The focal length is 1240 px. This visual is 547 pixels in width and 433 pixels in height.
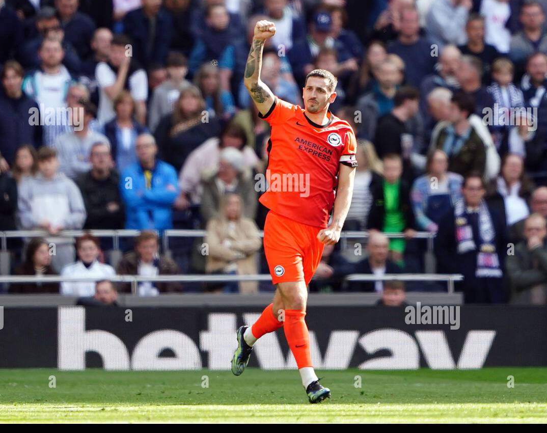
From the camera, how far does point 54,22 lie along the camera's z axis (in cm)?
1581

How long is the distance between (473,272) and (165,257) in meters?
3.64

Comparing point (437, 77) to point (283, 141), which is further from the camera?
point (437, 77)

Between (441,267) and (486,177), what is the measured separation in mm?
1403

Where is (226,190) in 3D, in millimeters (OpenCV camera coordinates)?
(-555, -309, 14635)

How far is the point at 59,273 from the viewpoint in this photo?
47.3 ft

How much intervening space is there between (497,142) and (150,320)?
5393 mm

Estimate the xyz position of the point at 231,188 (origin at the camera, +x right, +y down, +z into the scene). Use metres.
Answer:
(-0.49, -0.33, 14.65)

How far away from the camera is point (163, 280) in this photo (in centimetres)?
1409

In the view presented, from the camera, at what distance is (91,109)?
1516 cm

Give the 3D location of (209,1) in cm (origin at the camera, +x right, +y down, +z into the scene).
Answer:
(-85, -283, 1633)

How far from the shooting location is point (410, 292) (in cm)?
1456

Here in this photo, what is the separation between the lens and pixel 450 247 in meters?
14.7

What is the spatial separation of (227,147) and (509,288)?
374 centimetres

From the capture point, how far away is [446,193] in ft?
49.5

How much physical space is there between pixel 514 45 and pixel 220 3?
4112mm

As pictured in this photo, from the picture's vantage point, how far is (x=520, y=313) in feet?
46.1

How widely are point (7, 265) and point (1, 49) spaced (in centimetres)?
320

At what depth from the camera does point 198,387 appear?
36.8ft
